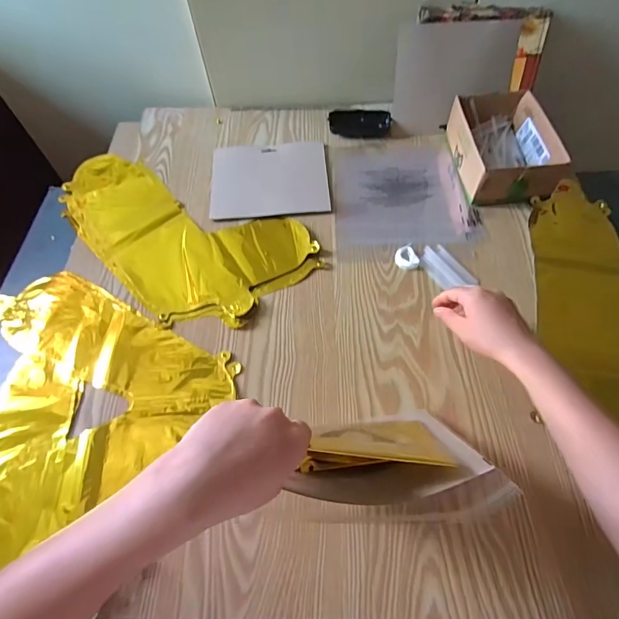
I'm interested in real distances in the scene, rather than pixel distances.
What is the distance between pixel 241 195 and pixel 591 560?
652mm

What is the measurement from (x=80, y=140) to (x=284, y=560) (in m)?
1.066

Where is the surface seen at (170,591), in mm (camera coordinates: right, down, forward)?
(-136, 275, 393)

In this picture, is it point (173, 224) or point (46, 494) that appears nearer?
point (46, 494)

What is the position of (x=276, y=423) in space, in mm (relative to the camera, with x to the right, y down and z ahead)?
(-22, 76, 268)

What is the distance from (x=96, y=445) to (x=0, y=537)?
0.122m

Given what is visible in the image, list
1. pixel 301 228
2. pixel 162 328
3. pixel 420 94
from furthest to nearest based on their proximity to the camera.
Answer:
pixel 420 94 > pixel 301 228 > pixel 162 328

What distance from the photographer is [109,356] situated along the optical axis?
1.736 feet

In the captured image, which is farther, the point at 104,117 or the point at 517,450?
the point at 104,117

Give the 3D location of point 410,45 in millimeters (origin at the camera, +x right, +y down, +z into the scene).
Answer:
(168, -438, 667)

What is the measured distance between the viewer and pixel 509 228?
61.3 centimetres

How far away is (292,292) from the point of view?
1.865 ft

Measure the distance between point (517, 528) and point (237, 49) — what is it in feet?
2.745

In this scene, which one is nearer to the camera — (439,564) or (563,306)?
(439,564)

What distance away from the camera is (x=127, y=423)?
47.8 cm

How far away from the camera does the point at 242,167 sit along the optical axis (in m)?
0.710

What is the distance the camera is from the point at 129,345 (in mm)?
531

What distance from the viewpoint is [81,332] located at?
1.815 ft

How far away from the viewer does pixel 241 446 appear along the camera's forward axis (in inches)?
9.73

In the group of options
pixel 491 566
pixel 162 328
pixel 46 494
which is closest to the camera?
pixel 491 566

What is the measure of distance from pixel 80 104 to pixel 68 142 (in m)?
0.107

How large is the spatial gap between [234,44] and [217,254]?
0.411 metres

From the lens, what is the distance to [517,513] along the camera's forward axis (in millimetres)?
412
